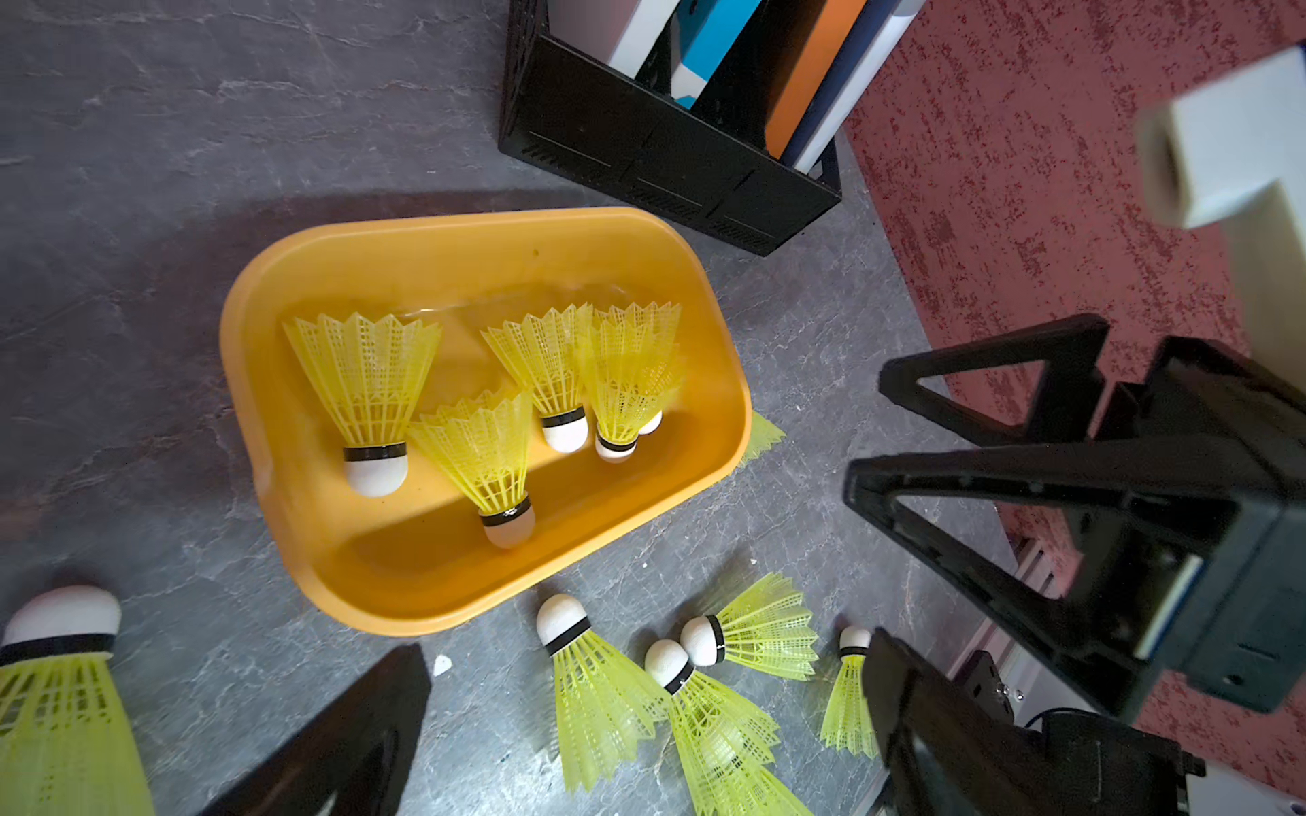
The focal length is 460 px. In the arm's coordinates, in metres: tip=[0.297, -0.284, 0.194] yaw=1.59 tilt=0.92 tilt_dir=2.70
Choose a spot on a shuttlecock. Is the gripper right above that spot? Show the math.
Shuttlecock: pixel (364, 361)
Going straight down, the gripper lands at: (470, 607)
Gap right in the image ≈ -0.065 m
Gap up in the image ≈ 0.098 m
Image right, in the arm's axes = (cos(yaw), sin(yaw)) = (cos(1.59), sin(1.59)) = (-0.019, 1.000)
Image up, in the arm's axes = (-sin(yaw), cos(yaw)) = (-1.000, -0.019)
Move = gap right × image right + gap up × image up = -0.065 × (-0.019, 1.000) + 0.098 × (-1.000, -0.019) = (-0.097, -0.067) m
New position = tip + move = (0.297, -0.284) + (-0.097, -0.067) = (0.200, -0.351) m
Length of the move = √((-0.097)² + (-0.067)²) = 0.118 m
Lined up (within 0.02 m)? 0.118 ≥ 0.02, so no
